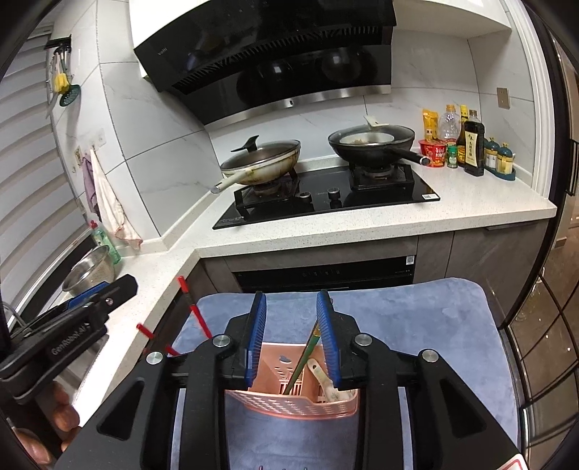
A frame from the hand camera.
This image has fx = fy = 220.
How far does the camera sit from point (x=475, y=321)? Maybe 29.4 centimetres.
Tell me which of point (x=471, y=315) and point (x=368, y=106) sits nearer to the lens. That's point (x=471, y=315).
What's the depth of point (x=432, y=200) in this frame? It's roughly 55.9 centimetres from the lens.
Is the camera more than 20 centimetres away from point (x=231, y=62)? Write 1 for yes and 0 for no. 1
